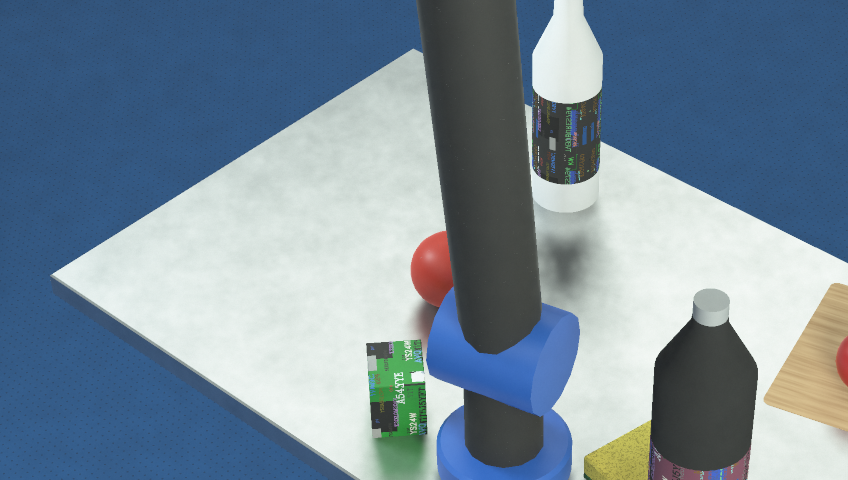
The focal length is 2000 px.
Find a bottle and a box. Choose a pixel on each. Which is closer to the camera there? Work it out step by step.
Bottle: pixel (703, 398), depth ≈ 167.0 cm
Box: pixel (397, 388), depth ≈ 194.1 cm
Comparison: 167.0 < 194.1
Closer: bottle
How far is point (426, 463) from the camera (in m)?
1.953
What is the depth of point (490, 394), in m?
1.826
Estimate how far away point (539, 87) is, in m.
2.162
